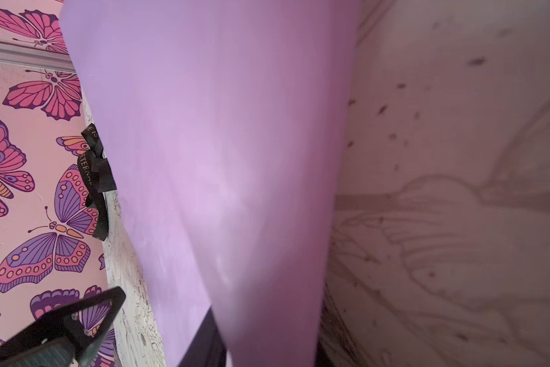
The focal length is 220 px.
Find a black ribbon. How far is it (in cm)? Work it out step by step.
Position in the image: (88, 162)
Edges: (87, 127), (108, 232)
Size in pixels = √((108 − 87)² + (232 − 127)²) = 107 px
True size ≈ 20.0 cm
Distance = focal length × true size ÷ size in pixels = 220 × 20.0 ÷ 107 = 41.1 cm
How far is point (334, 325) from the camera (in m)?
0.08
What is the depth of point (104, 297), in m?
0.23
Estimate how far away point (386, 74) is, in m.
0.06
